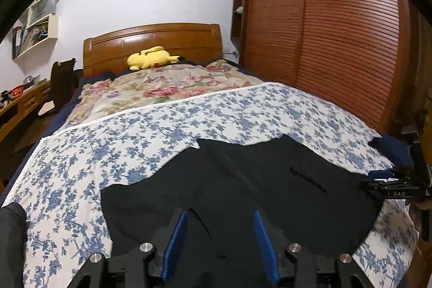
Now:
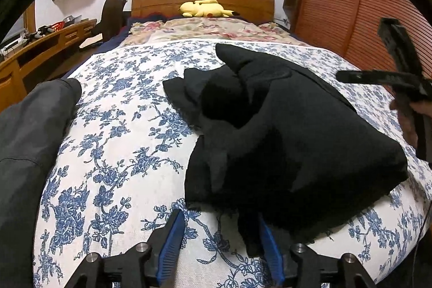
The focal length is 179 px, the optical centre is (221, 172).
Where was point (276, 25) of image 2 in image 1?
[224, 62]
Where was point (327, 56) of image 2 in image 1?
[273, 92]
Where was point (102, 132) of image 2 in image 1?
[45, 267]
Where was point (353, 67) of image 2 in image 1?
[303, 98]
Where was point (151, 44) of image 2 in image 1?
[90, 123]
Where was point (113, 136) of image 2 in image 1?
[52, 273]
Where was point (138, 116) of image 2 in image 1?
[64, 252]
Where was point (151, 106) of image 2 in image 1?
[71, 239]
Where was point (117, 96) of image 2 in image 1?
[50, 219]
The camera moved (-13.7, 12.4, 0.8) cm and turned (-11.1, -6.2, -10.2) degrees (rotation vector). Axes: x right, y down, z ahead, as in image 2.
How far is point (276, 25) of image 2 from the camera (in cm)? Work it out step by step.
Same point in image 1: (224, 62)
Lens distortion: too large to triangulate
Depth: about 119.4 cm
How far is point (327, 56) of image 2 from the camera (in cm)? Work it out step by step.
Same point in image 1: (273, 92)
Lens distortion: too large to triangulate
Depth: about 63.8 cm
